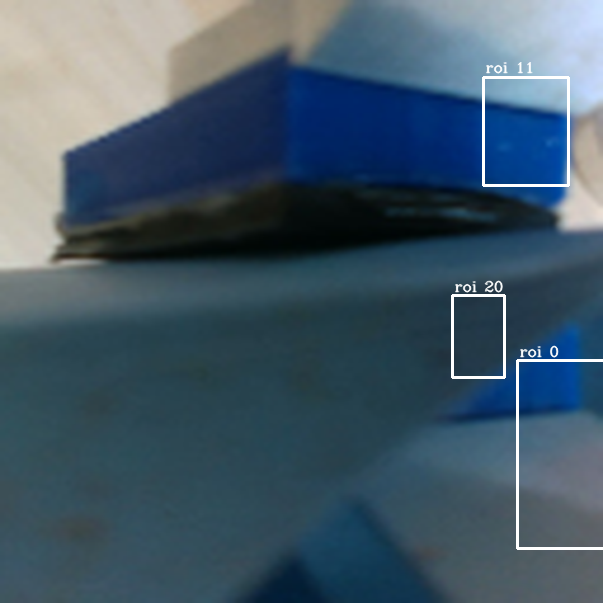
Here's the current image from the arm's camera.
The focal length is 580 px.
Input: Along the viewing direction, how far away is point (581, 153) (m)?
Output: 0.461m
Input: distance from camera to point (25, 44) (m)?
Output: 0.261m
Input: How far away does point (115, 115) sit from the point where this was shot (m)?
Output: 0.279m
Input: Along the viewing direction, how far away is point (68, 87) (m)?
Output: 0.268m
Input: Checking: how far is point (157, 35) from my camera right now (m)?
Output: 0.296m
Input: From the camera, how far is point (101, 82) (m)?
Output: 0.277m
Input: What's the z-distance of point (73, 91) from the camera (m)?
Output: 0.270m
